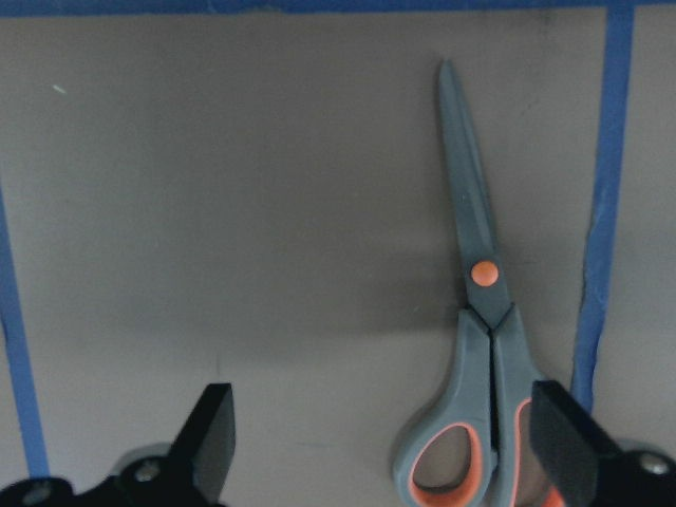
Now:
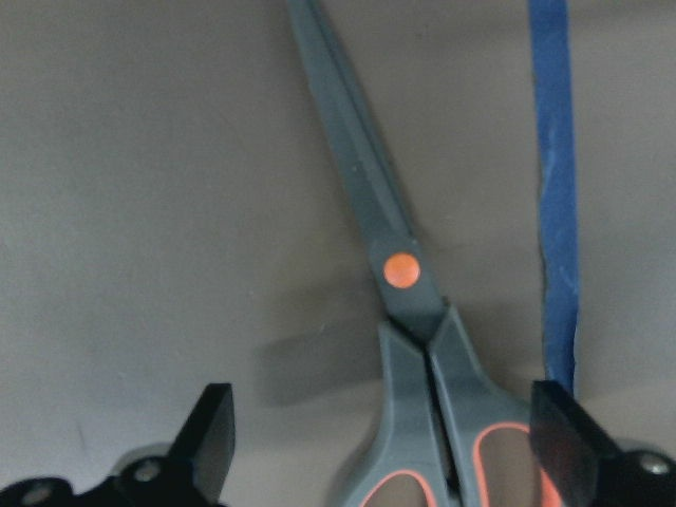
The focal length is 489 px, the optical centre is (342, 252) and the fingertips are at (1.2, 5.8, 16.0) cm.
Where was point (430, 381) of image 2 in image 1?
[491, 358]
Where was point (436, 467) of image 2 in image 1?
[486, 424]
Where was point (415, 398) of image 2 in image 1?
[479, 368]
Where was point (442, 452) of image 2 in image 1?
[492, 414]
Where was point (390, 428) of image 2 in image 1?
[456, 388]
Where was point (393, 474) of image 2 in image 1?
[453, 425]
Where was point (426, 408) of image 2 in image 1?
[485, 377]
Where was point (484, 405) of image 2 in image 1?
[527, 382]
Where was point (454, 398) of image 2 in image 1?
[507, 374]
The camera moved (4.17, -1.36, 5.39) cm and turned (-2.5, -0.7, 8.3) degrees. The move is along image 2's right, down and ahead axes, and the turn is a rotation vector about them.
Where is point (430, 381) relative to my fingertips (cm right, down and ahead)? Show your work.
In image 1: (491, 358)
Lens distortion: small
With the camera's turn undone = (491, 358) rotated by (2.5, 0.7, -8.3) degrees = (509, 313)
Disparity in x = 509 − 430 = 79 px
Pixels from centre = 509 − 342 = 167 px
Depth = (focal length × move right − pixels from centre × move ahead) ÷ disparity = (489 × 4.17 − 167 × 5.39) ÷ 79 = (2039.13 − 900.13) ÷ 79 = 1139 ÷ 79 = 14.4 cm
Right of the camera = (x − centre x) × depth ÷ focal length = (430 − 342) × 14.4 ÷ 489 = 2.6 cm
Down from the camera = (y − centre y) × depth ÷ focal length = (381 − 252) × 14.4 ÷ 489 = 3.8 cm
Offset = (right, down, depth) − fingertips = (2.6, 3.8, 14.4) − (1.2, 5.8, 16.0) = (1.4, -2.0, -1.6) cm
Would the fingertips close on that exact spot? no
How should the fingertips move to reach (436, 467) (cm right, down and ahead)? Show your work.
In image 1: (486, 424)
Lens distortion: small
With the camera's turn undone = (486, 424) rotated by (2.5, 0.7, -8.3) degrees = (512, 378)
Disparity in y = 378 − 467 = -89 px
Pixels from centre = 378 − 252 = 126 px
Depth = (focal length × move down − pixels from centre × move ahead) ÷ disparity = (489 × (-1.36) − 126 × 5.39) ÷ (-89) = (-665.04 − 679.14) ÷ (-89) = -1344.18 ÷ (-89) = 15.1 cm
Right of the camera = (x − centre x) × depth ÷ focal length = (436 − 342) × 15.1 ÷ 489 = 2.9 cm
Down from the camera = (y − centre y) × depth ÷ focal length = (467 − 252) × 15.1 ÷ 489 = 6.6 cm
Offset = (right, down, depth) − fingertips = (2.9, 6.6, 15.1) − (1.2, 5.8, 16.0) = (1.7, 0.8, -0.9) cm
Would the fingertips close on that exact spot? yes
